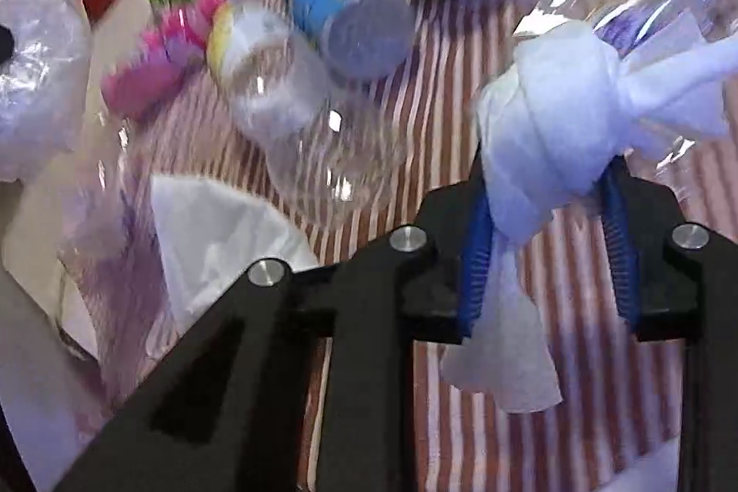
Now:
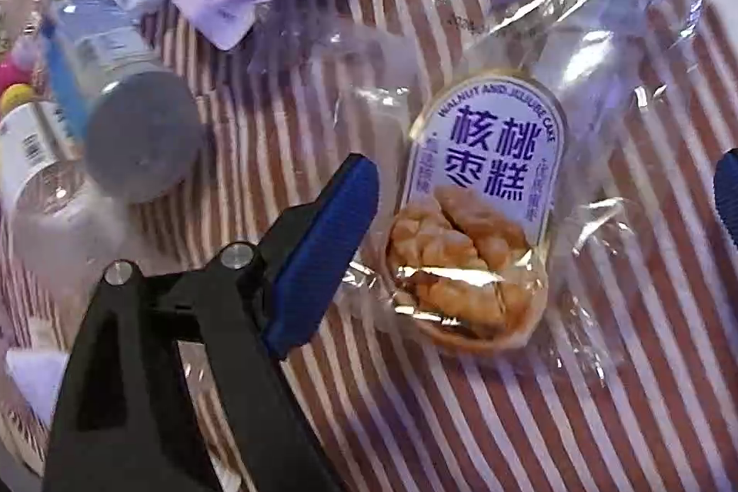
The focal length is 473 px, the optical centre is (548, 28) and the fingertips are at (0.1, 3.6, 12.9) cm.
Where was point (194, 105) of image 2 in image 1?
[410, 28]
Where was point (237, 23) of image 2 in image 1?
out of view
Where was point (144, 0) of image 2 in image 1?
out of view
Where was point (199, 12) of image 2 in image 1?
out of view
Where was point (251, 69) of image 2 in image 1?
[459, 9]
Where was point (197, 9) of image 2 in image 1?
out of view
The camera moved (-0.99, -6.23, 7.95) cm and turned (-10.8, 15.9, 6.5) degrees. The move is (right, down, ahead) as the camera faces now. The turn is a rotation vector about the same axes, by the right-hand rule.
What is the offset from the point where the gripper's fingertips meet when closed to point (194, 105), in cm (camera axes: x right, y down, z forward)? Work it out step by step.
Match in image 1: (410, 28)
Lens distortion: too large to triangulate
Estimated depth ≈ 13.7 cm
Right of the camera ≈ -13.1 cm
Down from the camera ≈ 2.9 cm
Offset = (right, down, depth) - fingertips = (-13.1, 2.9, 13.7) - (0.1, 3.6, 12.9) = (-13.2, -0.7, 0.8) cm
Between the fingers? no
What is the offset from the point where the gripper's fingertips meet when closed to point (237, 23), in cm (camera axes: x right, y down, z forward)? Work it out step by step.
Match in image 1: out of view, so can't triangulate
Estimated depth ≈ 13.5 cm
Right of the camera ≈ -10.6 cm
Down from the camera ≈ -0.2 cm
Offset = (right, down, depth) - fingertips = (-10.6, -0.2, 13.5) - (0.1, 3.6, 12.9) = (-10.7, -3.8, 0.6) cm
Between the fingers? no
